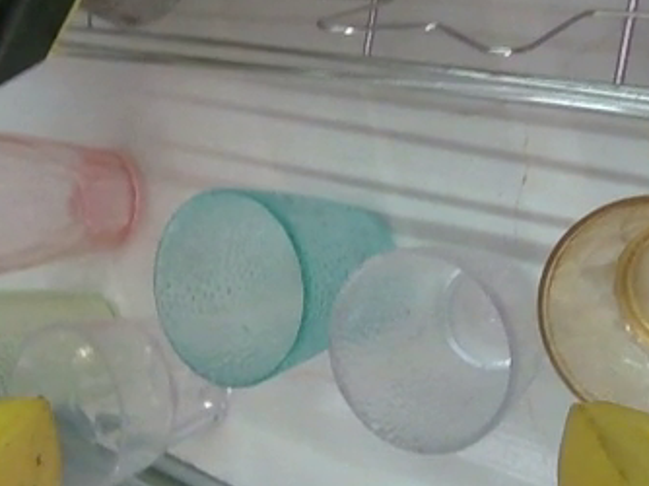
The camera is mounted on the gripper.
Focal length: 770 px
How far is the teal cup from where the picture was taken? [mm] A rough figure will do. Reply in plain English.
Looking through the camera, the teal cup is about 288 mm away.

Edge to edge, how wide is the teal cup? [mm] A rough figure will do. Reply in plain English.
Width-wise, the teal cup comes in at 76 mm.

